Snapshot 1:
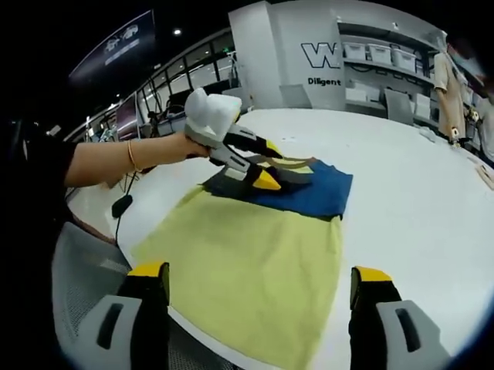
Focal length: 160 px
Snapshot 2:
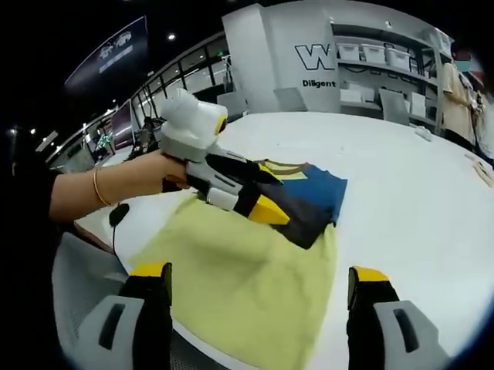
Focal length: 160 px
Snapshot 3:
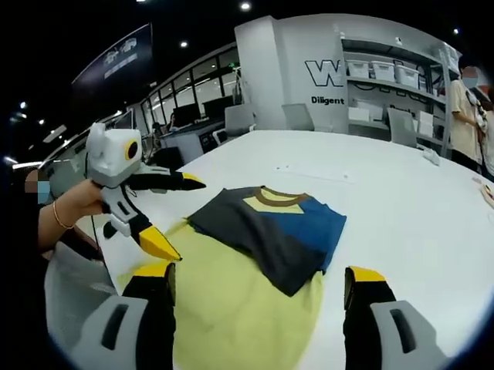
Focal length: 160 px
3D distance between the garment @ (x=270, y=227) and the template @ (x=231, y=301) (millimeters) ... 161
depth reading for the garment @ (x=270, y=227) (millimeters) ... 318
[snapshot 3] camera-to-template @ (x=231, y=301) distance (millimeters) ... 202
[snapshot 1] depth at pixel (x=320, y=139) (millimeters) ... 524
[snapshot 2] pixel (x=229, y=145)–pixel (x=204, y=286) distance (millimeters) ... 560
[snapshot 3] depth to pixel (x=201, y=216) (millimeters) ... 370
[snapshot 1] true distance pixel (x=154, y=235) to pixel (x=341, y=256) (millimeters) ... 359
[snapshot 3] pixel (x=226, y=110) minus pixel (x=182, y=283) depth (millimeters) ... 1966
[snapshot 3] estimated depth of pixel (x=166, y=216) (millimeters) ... 408
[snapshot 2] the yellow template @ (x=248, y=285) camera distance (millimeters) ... 203
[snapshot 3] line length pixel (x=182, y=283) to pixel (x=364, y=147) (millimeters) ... 867
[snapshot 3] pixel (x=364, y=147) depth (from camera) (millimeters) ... 649
